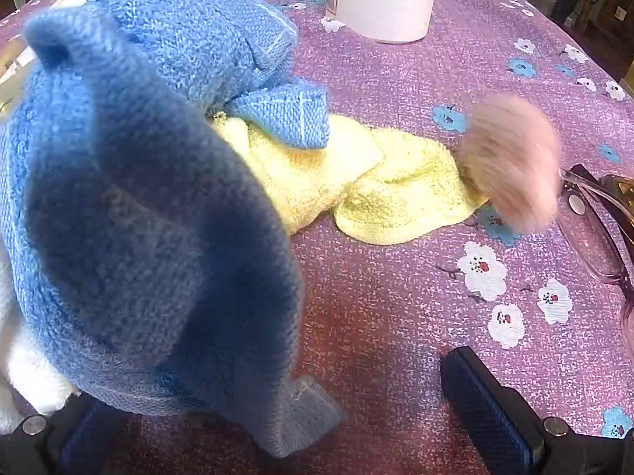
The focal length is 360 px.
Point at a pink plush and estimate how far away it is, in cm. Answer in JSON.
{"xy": [498, 159], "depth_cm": 12.4}
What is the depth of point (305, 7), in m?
0.285
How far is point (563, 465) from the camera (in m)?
0.048
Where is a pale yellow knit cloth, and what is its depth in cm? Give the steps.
Pixel: (392, 186)
Edge pixels: (340, 229), (352, 120)
Size in pixels = √((352 - 340)² + (229 - 120)²) = 110 px
Physical size ≈ 4.5 cm
Distance = focal length × physical size / size in pixels = 360 × 4.5 / 110 = 14.7 cm
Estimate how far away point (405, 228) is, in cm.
14.3
